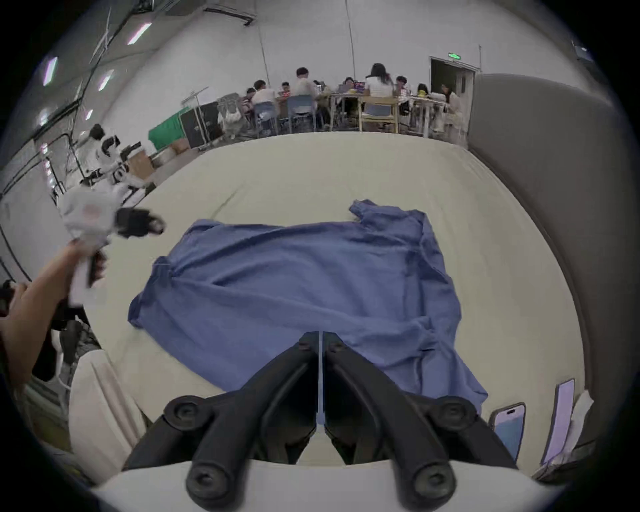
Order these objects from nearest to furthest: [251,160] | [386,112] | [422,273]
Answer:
[422,273], [251,160], [386,112]

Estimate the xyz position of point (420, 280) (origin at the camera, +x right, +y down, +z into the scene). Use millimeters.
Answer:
(163, 39, 278)

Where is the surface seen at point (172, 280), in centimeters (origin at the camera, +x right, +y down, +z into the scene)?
(-32.1, 5.2, 33.2)

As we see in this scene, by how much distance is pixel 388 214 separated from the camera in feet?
1.201

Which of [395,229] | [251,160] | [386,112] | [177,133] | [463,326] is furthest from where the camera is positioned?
[177,133]

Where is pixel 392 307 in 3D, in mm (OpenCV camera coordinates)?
(106, 75, 258)

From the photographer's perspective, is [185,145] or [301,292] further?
[185,145]

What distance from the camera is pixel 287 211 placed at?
0.454 meters

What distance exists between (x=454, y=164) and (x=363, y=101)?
6.886 feet

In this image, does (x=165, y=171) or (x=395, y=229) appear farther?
(x=165, y=171)

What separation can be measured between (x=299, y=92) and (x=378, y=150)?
100.45 inches

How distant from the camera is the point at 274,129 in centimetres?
327.6

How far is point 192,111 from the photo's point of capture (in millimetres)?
3181

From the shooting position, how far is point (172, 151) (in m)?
4.971

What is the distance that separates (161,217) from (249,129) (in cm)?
380.0

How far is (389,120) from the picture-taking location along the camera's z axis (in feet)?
6.855

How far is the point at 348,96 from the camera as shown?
241.1 cm

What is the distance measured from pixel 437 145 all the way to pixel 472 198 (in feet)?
1.939

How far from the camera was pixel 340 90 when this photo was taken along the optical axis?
9.544ft

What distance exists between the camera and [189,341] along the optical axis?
0.252 m

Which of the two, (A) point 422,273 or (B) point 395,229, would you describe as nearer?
(A) point 422,273

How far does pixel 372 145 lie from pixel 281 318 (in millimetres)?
853

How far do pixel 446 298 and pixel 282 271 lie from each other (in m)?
0.276
